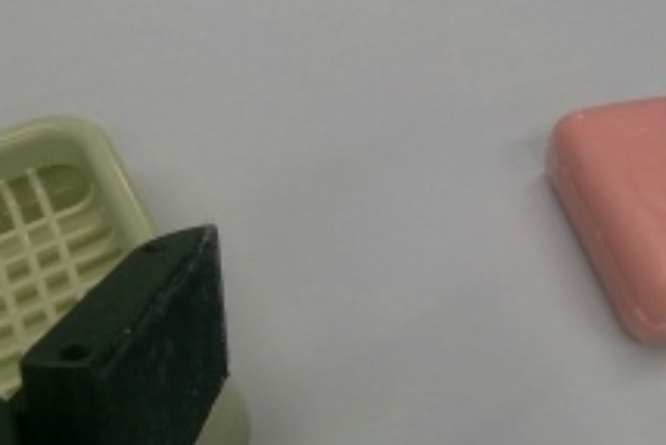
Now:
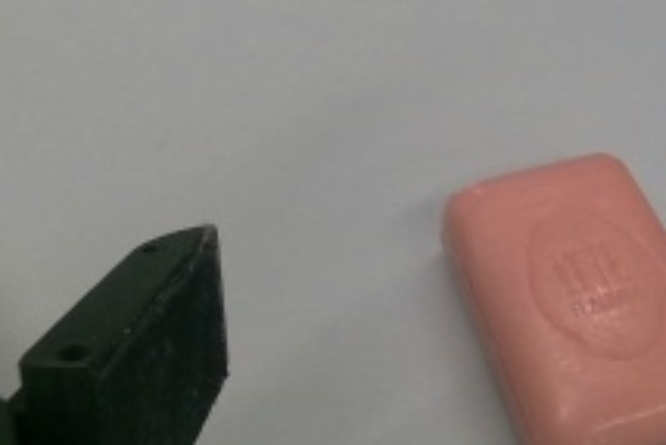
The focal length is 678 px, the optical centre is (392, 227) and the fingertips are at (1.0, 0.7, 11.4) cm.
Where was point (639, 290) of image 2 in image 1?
out of view
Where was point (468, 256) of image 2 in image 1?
[576, 164]
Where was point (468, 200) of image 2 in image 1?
[574, 122]
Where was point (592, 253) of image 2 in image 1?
out of view
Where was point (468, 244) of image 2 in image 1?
[576, 154]
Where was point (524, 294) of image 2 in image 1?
[626, 189]
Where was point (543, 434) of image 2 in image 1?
[644, 291]
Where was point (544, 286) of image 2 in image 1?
[643, 184]
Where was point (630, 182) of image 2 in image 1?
out of view
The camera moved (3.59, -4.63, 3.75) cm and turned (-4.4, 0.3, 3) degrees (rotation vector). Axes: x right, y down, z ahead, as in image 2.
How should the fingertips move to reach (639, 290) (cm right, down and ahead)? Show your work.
Same point in image 1: out of view, so can't triangulate
Depth ≈ 16.2 cm
Right of the camera = (x - centre x) · depth / focal length = (639 - 392) · 16.2 / 678 = 5.9 cm
Down from the camera = (y - centre y) · depth / focal length = (290 - 227) · 16.2 / 678 = 1.5 cm
Offset = (right, down, depth) - fingertips = (5.9, 1.5, 16.2) - (1.0, 0.7, 11.4) = (4.9, 0.8, 4.8) cm
Between the fingers? no
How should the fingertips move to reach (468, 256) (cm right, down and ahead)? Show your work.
Same point in image 1: (576, 164)
Lens distortion: small
With the camera's turn undone = (576, 164) rotated by (4.4, -0.3, -3) degrees = (569, 102)
Shift in y = 102 - 256 = -154 px
Pixels from centre = 102 - 227 = -125 px
Depth = (focal length · move down - pixels from centre · move ahead) / shift = (678 · (-4.63) - (-125) · 3.75) / (-154) = (-3139.14 - (-468.75)) / (-154) = -2670.39 / (-154) = 17.3 cm
Right of the camera = (x - centre x) · depth / focal length = (468 - 392) · 17.3 / 678 = 1.9 cm
Down from the camera = (y - centre y) · depth / focal length = (256 - 227) · 17.3 / 678 = 0.7 cm
Offset = (right, down, depth) - fingertips = (1.9, 0.7, 17.3) - (1.0, 0.7, 11.4) = (0.9, 0.0, 5.9) cm
Between the fingers? no
